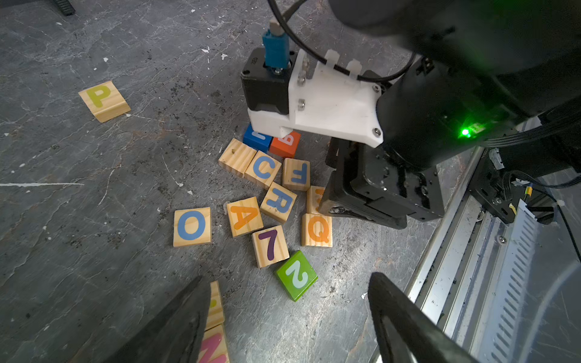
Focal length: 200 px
Current distance from fingertips to the wooden block near x=103, y=100? [inches]
The wooden block near x=103, y=100 is 9.6 inches away.
